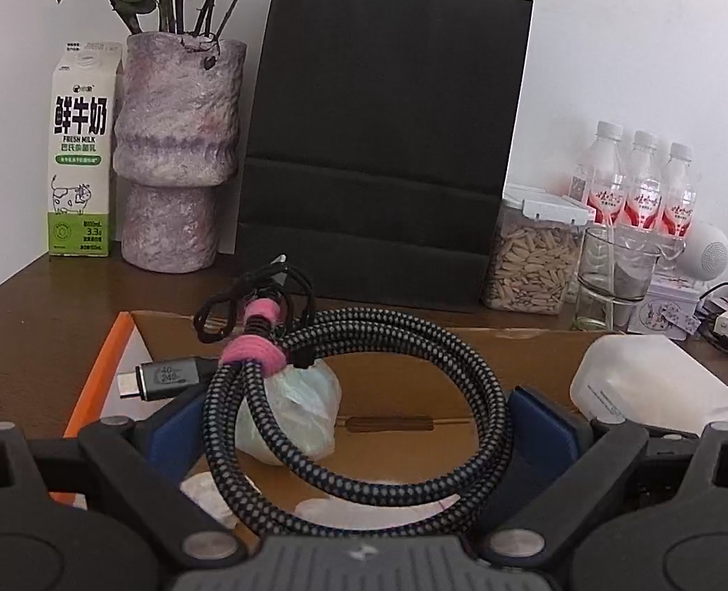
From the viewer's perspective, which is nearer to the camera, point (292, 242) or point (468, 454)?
point (468, 454)

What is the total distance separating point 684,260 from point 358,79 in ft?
1.624

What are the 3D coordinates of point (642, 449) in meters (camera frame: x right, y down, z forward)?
(0.052, 0.029, 0.085)

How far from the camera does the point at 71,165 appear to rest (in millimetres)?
477

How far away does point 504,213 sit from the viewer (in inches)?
20.40

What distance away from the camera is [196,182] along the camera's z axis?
1.572 feet

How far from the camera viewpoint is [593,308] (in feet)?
1.709

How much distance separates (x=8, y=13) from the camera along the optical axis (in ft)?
1.603

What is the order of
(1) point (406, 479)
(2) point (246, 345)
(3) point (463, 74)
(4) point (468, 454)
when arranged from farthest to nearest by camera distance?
(3) point (463, 74) → (4) point (468, 454) → (1) point (406, 479) → (2) point (246, 345)

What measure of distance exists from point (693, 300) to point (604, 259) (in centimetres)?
13.9

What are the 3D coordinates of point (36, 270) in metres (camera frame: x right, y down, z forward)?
(-0.336, -0.020, 0.463)

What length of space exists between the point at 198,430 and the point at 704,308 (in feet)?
2.381

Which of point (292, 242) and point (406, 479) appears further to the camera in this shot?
point (292, 242)

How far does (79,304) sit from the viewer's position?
1.378ft

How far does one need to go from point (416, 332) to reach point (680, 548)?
0.381 feet

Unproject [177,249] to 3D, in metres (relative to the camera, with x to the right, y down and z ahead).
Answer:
(-0.191, -0.045, 0.512)

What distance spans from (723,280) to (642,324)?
0.285m

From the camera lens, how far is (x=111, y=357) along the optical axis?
8.87 inches

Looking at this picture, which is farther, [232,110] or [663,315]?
[663,315]

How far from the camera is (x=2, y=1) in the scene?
18.94 inches

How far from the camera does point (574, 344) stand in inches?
13.58

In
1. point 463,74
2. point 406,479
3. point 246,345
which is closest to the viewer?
point 246,345
